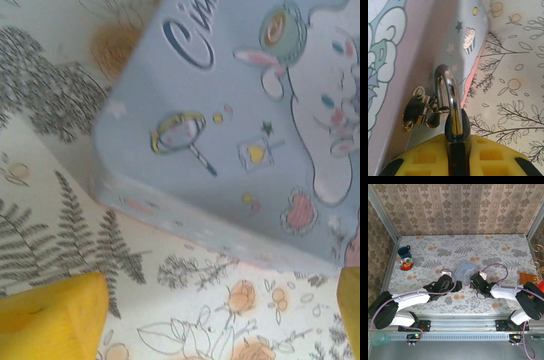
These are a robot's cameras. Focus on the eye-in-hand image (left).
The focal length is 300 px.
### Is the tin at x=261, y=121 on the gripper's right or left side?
Right

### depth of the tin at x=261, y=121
Around 119 millimeters

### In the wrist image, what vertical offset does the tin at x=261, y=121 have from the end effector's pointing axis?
Up 39 millimeters

